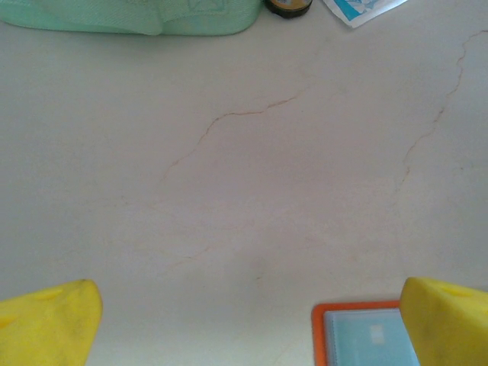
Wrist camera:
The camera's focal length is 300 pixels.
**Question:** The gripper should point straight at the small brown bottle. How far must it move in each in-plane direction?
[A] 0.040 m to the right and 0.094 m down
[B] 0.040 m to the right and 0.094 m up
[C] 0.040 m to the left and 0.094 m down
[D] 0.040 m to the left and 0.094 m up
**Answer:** B

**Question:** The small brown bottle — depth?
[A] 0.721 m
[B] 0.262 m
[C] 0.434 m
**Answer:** B

